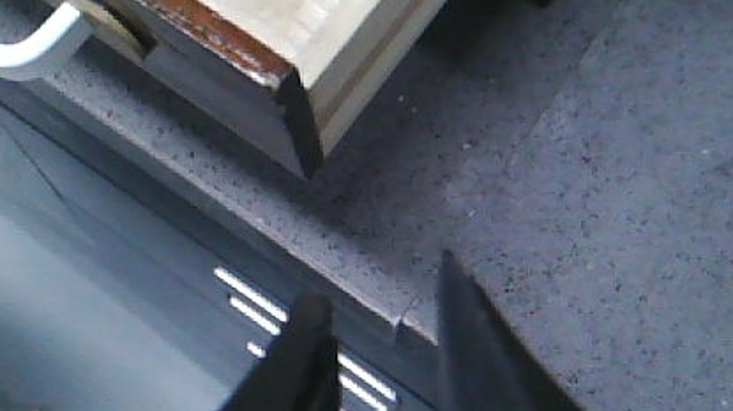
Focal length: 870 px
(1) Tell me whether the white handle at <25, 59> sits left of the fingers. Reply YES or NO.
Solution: YES
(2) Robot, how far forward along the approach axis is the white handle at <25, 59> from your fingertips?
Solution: 152 mm from the fingertips.
